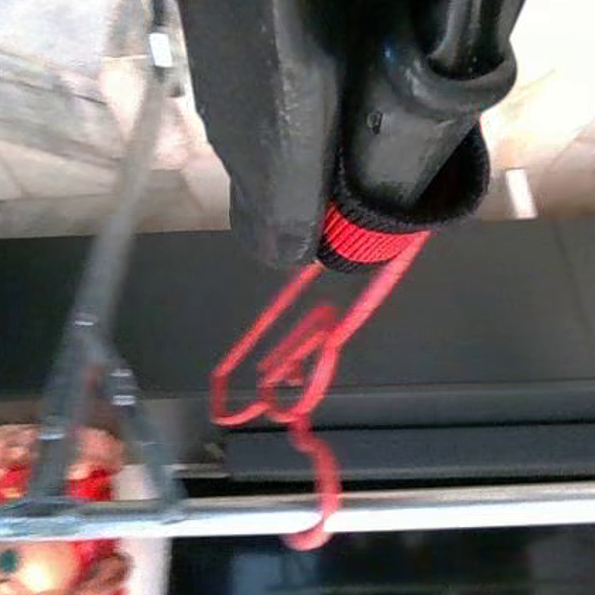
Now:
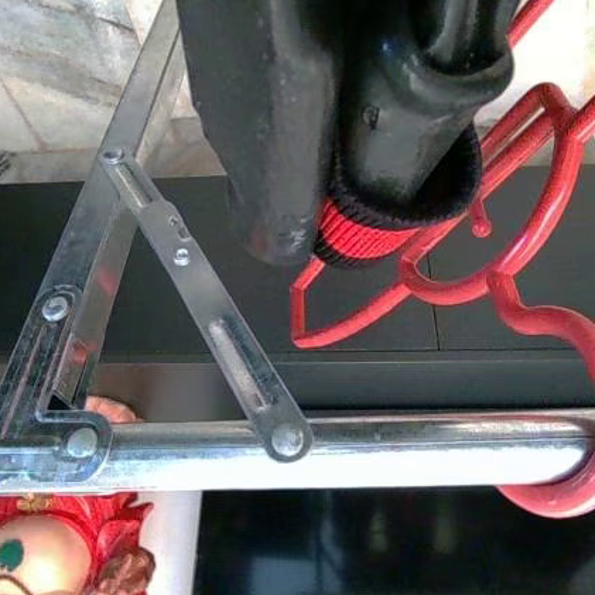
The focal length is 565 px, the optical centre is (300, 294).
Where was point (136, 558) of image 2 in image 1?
[117, 560]
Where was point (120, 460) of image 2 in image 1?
[98, 524]
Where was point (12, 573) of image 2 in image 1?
[12, 576]
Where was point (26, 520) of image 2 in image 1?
hidden
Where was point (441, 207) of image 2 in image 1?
on the gripper
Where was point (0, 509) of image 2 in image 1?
out of view
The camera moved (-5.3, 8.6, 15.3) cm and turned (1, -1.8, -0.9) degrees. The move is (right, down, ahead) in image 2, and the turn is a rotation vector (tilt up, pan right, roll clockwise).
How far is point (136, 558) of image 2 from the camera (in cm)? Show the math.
Same point in image 1: (117, 560)
Lens distortion: small
With the camera's turn undone = (117, 560) rotated by (-1, 1.8, 0.9) degrees = (131, 567)
Disparity in y = 567 - 558 = 9 px, too small to triangulate
Depth by eye ≈ 74.9 cm
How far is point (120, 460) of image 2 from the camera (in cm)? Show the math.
Same point in image 1: (98, 524)
Lens distortion: small
With the camera's turn undone = (98, 524) rotated by (-1, 1.8, 0.9) degrees = (113, 530)
Disparity in y = 530 - 460 = 70 px
Pixels from centre = 530 - 294 = 236 px
Depth = (focal length × move down - pixels from centre × move ahead) / disparity = (565 × 8.6 - 236 × 15.3) / 70 = (4859 - 3610.8) / 70 = 1248.2 / 70 = 17.8 cm
